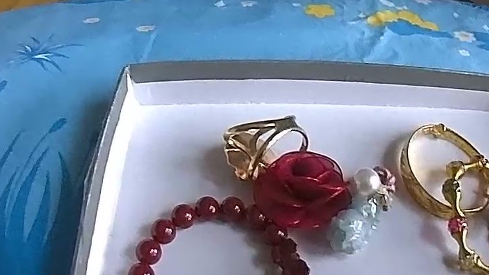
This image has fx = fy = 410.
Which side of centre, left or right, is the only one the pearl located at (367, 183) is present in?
Right.
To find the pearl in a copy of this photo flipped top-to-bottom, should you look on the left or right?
Right.
